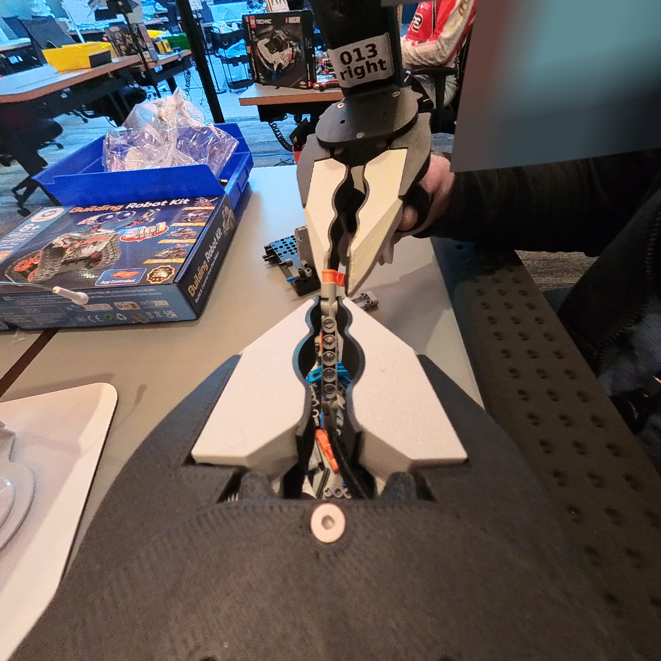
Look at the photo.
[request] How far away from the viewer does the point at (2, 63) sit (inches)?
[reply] About 107.2 inches
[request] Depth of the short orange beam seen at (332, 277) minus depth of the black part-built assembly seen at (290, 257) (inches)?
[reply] About -9.2 inches
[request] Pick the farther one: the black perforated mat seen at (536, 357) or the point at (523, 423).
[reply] The black perforated mat seen at (536, 357)
